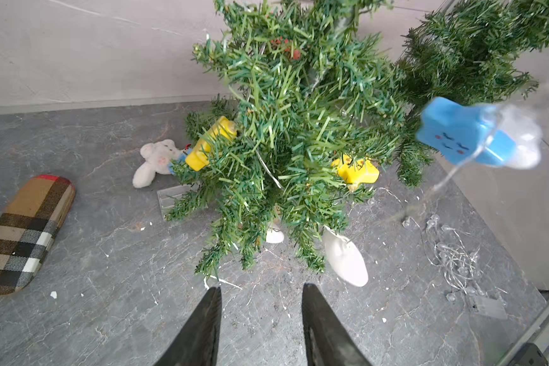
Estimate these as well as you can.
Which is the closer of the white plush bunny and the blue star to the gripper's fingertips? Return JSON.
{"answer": "blue star"}
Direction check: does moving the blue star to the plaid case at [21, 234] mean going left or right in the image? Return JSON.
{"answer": "left"}
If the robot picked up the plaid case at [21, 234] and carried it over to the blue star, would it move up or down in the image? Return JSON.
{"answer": "up"}
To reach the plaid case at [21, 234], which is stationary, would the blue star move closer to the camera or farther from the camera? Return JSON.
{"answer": "farther"}
